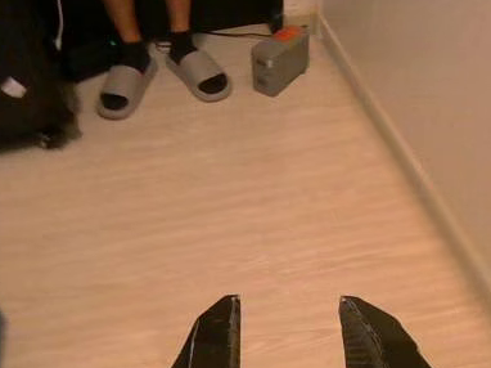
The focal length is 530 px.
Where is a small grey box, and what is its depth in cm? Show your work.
Location: (280, 57)
Endpoints: (280, 31), (280, 92)
Apparent size = 92 - 31 = 61 px
Physical size: about 15.0 cm
Distance from the camera = focal length * physical size / apparent size = 530 * 15.0 / 61 = 130.3 cm
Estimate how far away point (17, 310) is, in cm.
102.1
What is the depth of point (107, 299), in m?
1.02
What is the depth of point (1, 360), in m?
0.95
